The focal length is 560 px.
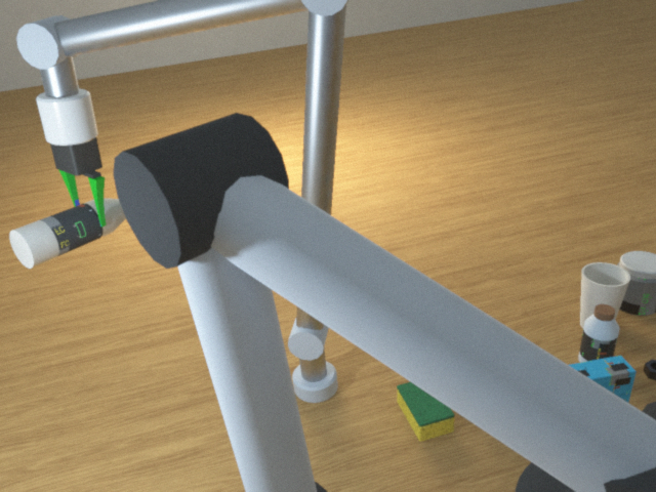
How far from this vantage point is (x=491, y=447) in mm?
852

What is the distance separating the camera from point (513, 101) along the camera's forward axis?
2282 mm

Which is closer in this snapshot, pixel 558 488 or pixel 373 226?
pixel 558 488

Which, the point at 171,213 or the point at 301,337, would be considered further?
the point at 301,337

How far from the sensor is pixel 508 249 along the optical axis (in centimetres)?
132.8

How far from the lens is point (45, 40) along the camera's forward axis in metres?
0.720

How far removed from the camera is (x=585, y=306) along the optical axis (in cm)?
103.7

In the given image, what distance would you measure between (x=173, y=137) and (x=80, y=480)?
683mm

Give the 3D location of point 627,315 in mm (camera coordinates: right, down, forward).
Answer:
(569, 131, 1091)

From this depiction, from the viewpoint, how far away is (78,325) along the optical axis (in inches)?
47.52

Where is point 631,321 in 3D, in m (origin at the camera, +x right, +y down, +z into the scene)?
(0.568, 0.141, 1.074)

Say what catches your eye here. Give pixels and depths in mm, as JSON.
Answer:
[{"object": "sponge", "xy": [424, 412], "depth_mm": 871}, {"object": "bottle", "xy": [64, 232], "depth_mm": 818}, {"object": "jar", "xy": [644, 282], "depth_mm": 1044}]

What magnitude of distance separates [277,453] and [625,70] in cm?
260.6

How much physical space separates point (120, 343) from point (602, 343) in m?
0.898

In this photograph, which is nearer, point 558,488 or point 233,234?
point 233,234

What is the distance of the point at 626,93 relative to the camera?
7.350ft

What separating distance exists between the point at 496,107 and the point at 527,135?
1.129ft

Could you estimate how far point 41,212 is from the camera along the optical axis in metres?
1.747
